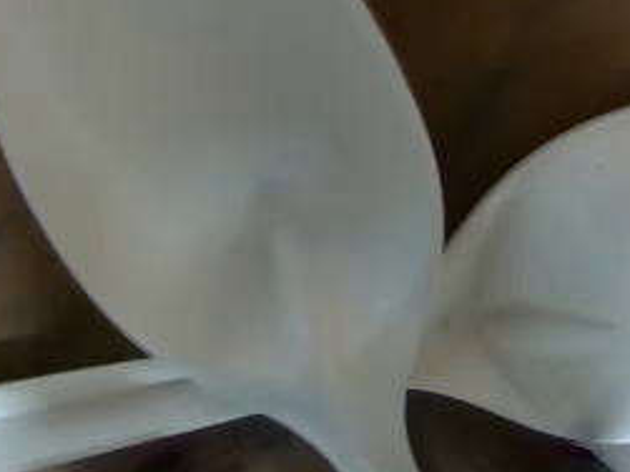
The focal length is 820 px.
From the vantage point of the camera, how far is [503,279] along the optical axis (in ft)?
0.264

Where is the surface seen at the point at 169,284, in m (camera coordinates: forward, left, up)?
(0.081, 0.014, -0.005)

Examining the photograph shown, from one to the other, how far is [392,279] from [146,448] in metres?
0.034

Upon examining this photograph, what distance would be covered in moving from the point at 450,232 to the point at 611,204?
16 mm

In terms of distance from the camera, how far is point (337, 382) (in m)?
0.082

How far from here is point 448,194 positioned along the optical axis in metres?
0.082

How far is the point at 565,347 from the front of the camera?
8.2 cm

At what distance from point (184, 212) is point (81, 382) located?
0.022 metres

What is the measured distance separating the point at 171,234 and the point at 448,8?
3.5cm

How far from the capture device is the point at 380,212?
78mm

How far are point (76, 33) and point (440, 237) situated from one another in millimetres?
39

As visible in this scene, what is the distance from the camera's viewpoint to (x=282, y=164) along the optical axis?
7.7 centimetres

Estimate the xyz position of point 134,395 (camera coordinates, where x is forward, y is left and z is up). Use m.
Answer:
(0.085, 0.018, -0.016)

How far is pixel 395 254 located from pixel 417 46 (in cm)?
2.1

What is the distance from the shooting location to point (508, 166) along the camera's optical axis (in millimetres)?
83

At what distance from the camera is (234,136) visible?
0.251 ft

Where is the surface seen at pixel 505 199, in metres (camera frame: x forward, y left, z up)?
(0.080, -0.019, 0.004)

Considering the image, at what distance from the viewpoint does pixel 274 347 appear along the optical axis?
0.081 m
